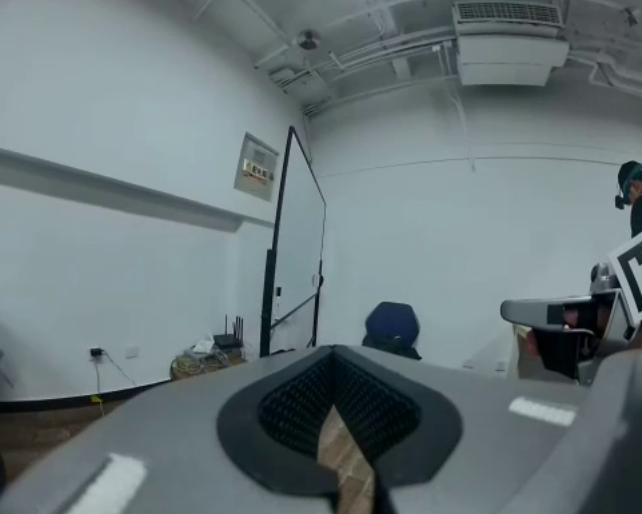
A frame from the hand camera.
Quick one: the small notice at (259, 166) or the whiteboard at (299, 246), which is farther out from the camera?
the small notice

I'm wondering how far the small notice at (259, 166) is from the whiteboard at (299, 246).
3.8 ft

Estimate depth: the spot at pixel (232, 257).
5.9 ft

What is the depth value of the spot at pixel (421, 134)?
5.7 ft

The spot at pixel (507, 357) is how far from the spot at pixel (232, 257)?
8.5 ft

I want to know how far the spot at pixel (501, 318) is from the camera.
4.2 ft

Depth estimate for the spot at pixel (462, 203), please.
5.0 ft

